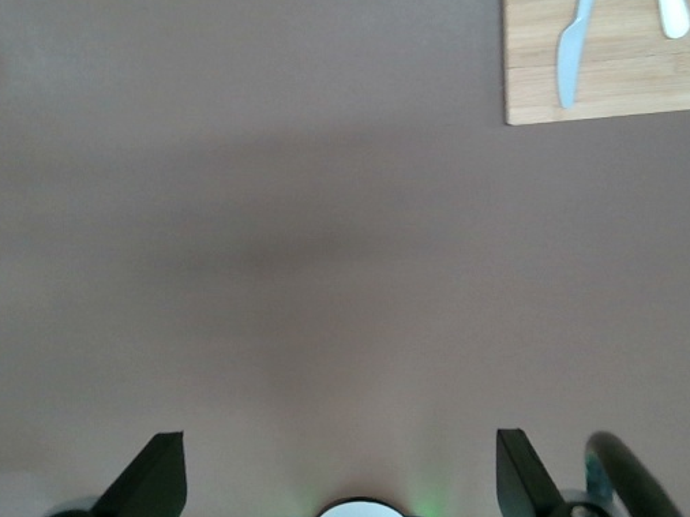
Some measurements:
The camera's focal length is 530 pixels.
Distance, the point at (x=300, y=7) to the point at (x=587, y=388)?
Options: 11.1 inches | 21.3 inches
21.3 inches
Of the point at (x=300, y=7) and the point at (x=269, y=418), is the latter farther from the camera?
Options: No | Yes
Yes
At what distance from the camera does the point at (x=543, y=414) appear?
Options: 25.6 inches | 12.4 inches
25.6 inches
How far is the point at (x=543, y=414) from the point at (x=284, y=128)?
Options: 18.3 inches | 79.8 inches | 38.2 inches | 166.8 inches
18.3 inches
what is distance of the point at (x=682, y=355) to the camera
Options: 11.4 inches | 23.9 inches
23.9 inches
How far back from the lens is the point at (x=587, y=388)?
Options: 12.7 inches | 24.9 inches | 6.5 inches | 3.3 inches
24.9 inches
